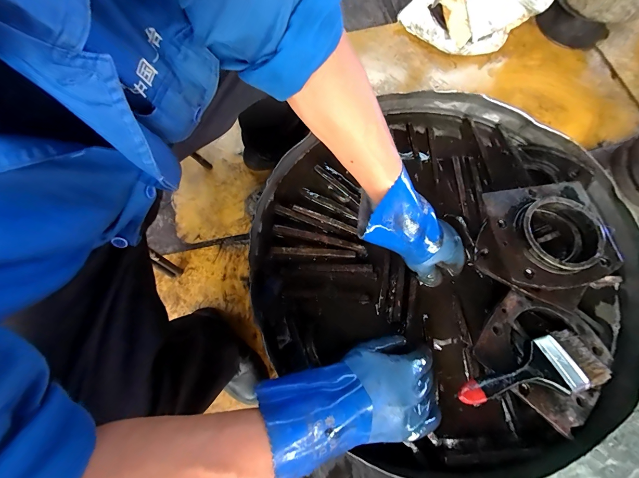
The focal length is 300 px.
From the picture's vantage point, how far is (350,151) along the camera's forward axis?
36.5cm

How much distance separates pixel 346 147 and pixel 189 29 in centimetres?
19.5

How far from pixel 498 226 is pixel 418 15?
1.048 metres

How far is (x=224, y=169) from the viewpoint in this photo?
37.20 inches

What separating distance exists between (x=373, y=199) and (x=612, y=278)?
39.6cm

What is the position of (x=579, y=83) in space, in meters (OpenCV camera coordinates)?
(0.933, -0.556, 1.067)

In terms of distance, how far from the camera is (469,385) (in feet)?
1.171

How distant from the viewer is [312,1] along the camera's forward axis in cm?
26.6

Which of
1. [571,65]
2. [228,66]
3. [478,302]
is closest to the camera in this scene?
[228,66]

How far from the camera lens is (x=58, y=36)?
0.501ft

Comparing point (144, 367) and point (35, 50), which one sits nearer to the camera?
point (35, 50)

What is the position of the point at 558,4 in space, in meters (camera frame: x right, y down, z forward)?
(0.862, -0.845, 1.074)

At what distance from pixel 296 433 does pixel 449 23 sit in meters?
1.365

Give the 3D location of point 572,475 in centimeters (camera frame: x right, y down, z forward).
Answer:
(56.8, 53.3, 67.0)

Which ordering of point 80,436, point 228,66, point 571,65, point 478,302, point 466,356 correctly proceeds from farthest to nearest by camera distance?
point 571,65 → point 478,302 → point 466,356 → point 228,66 → point 80,436

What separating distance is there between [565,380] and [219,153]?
97.5cm

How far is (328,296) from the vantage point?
1.514 feet

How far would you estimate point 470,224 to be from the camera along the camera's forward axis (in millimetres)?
505

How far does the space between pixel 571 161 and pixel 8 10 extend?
2.207ft

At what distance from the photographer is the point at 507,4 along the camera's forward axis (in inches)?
40.64

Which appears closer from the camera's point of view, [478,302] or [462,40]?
[478,302]

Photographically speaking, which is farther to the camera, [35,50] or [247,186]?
[247,186]

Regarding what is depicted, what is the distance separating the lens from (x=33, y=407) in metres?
0.221
